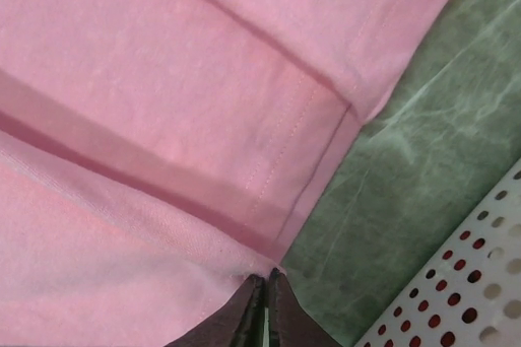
### need to line the fingers up with the white perforated plastic basket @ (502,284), which way, left or right? Answer in a sentence.
To reach the white perforated plastic basket, the hand has to go right.

### Identify whether the pink cloth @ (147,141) is left or right of the gripper in the image. Answer in a sentence.
To reach the pink cloth, the hand has to go left.

### i need the depth for the white perforated plastic basket
Answer in a sentence.
The white perforated plastic basket lies at roughly 13.7 centimetres from the camera.

